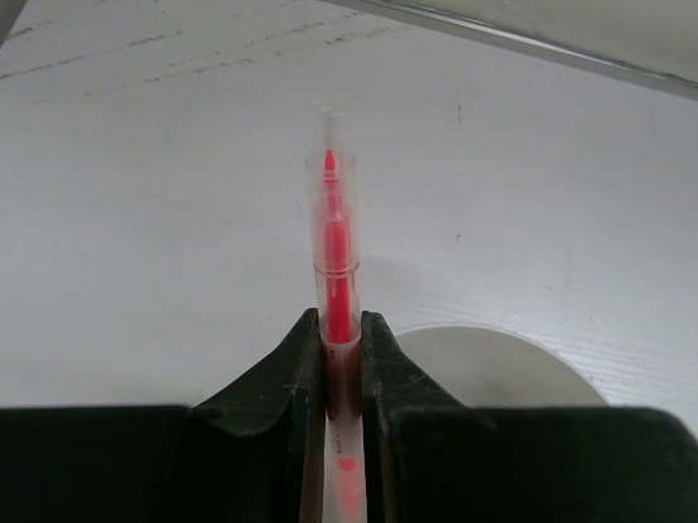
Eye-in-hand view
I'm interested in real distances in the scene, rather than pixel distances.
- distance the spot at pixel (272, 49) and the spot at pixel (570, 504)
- about 35.2 cm
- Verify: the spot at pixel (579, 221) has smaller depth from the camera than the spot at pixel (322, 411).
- no
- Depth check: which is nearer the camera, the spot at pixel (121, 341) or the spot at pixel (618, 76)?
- the spot at pixel (121, 341)
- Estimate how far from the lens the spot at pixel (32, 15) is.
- about 32.6 cm
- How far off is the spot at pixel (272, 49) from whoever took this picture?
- about 33.7 cm
